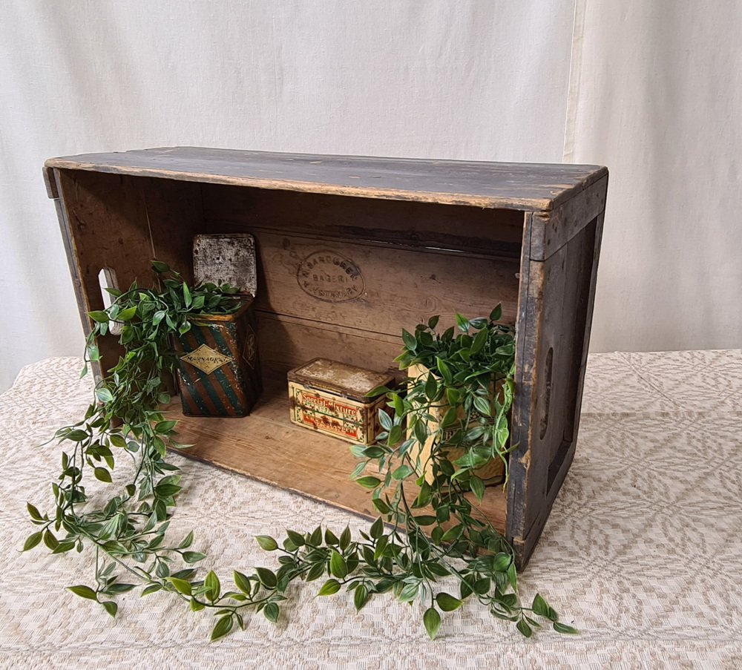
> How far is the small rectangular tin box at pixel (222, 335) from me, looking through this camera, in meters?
about 1.195m
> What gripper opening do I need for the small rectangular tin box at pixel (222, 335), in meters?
about 0.092m
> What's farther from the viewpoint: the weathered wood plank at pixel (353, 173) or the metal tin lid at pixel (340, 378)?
the metal tin lid
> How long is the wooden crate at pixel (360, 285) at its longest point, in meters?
about 0.595m
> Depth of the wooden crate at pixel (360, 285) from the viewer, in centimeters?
about 122.7cm
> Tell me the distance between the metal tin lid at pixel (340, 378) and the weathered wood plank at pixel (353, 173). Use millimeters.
about 278mm
